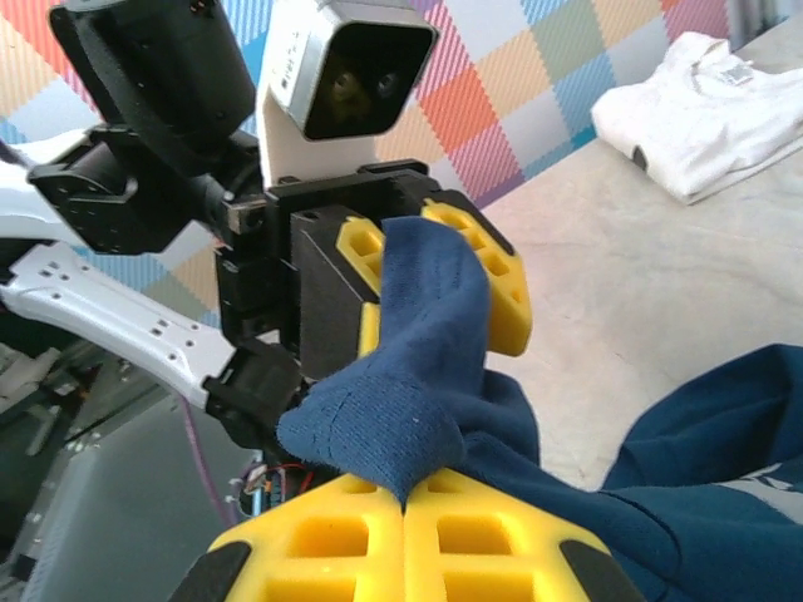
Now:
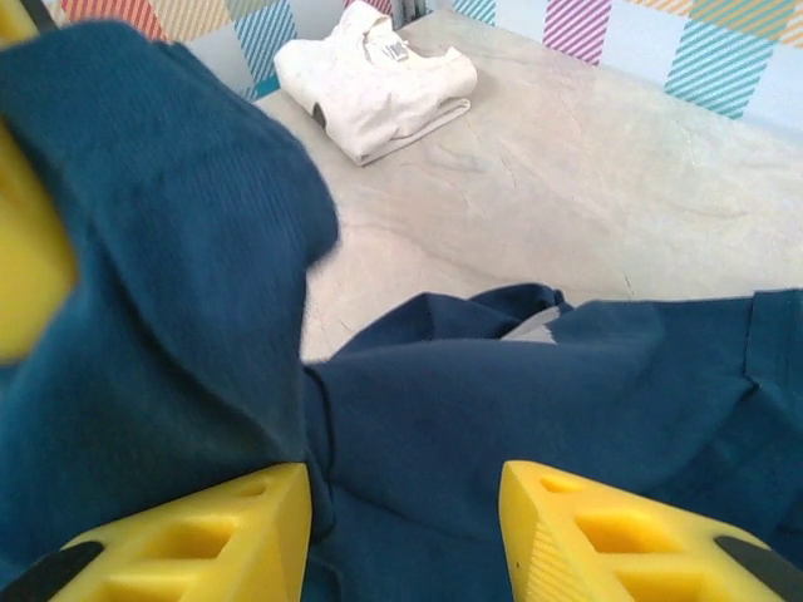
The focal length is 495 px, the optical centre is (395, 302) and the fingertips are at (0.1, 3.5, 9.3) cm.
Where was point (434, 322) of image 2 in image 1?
[793, 382]
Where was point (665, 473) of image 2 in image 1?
out of view
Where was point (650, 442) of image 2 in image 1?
out of view
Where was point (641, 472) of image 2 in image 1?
out of view
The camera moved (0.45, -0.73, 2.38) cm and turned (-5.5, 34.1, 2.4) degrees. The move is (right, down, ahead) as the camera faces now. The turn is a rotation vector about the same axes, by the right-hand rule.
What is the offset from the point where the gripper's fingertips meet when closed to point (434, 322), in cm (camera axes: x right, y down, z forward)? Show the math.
Match in image 1: (793, 382)
Lens distortion: small
Corrected for the turn = (793, 382) rotated by (5.5, -34.1, -2.4) degrees = (436, 313)
Parallax in y = 313 - 322 = -9 px, too small to triangulate
Depth by eye ≈ 35.9 cm
Right of the camera = (x - centre x) * depth / focal length = (434 - 395) * 35.9 / 495 = 2.8 cm
Down from the camera = (y - centre y) * depth / focal length = (322 - 302) * 35.9 / 495 = 1.5 cm
From the fingertips = (right, down, depth) - fingertips = (2.8, 1.5, 35.9) - (0.1, 3.5, 9.3) = (2.7, -2.0, 26.6) cm
Between the fingers? no
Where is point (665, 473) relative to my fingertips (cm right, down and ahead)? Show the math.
Match in image 1: out of view, so can't triangulate
Depth by eye ≈ 28.0 cm
Right of the camera ≈ 15.5 cm
Down from the camera ≈ 9.8 cm
From the fingertips = (right, down, depth) - fingertips = (15.5, 9.8, 28.0) - (0.1, 3.5, 9.3) = (15.4, 6.3, 18.7) cm
Between the fingers? no
